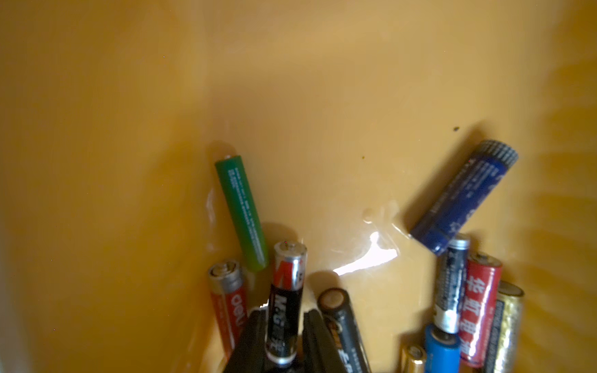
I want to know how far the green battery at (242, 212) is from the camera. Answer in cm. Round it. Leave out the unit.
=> 9
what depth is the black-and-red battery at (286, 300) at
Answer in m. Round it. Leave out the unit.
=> 0.08
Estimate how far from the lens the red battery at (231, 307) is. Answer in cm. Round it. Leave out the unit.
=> 8
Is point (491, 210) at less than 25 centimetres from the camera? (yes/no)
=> yes
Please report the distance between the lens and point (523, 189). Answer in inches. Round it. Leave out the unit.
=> 4
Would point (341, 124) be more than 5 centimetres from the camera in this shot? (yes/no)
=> yes
